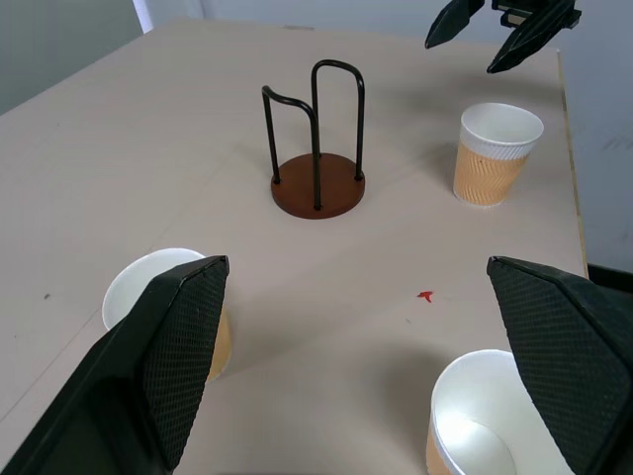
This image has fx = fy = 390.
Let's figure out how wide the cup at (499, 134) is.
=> It measures about 6.0 cm.
